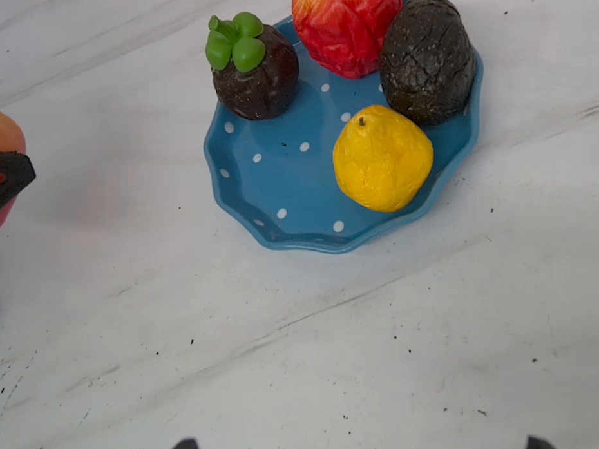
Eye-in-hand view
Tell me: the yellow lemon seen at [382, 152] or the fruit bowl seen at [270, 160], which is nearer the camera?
the yellow lemon

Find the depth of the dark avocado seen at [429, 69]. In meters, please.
0.24 meters

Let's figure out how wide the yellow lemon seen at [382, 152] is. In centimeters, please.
5 centimeters

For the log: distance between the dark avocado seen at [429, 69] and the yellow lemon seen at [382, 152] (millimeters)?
51 millimeters

